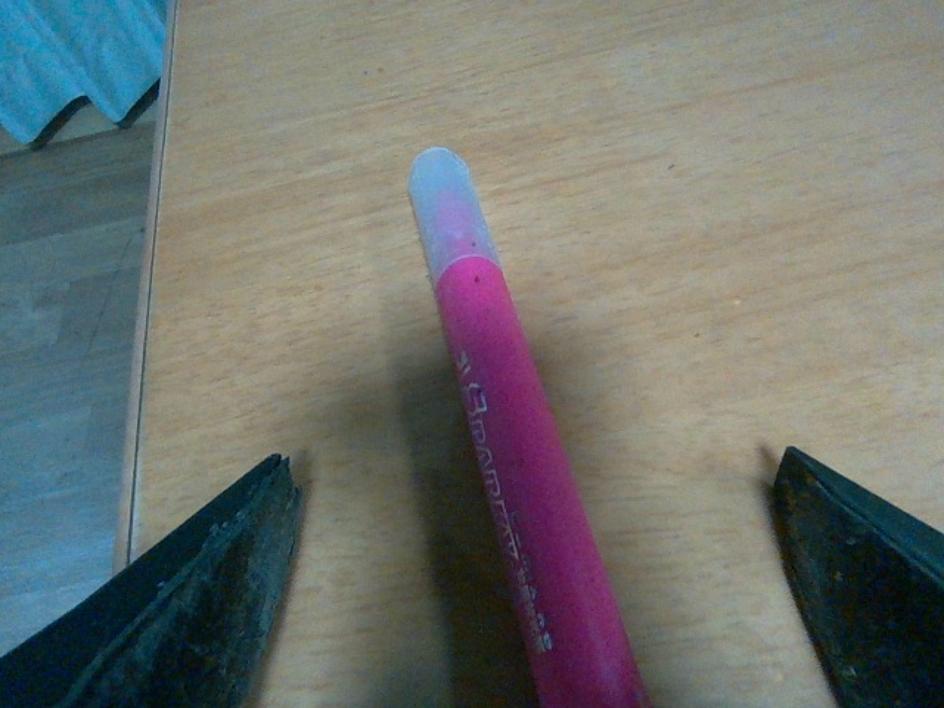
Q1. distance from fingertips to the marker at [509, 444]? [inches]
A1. I'd put it at 0.5 inches.

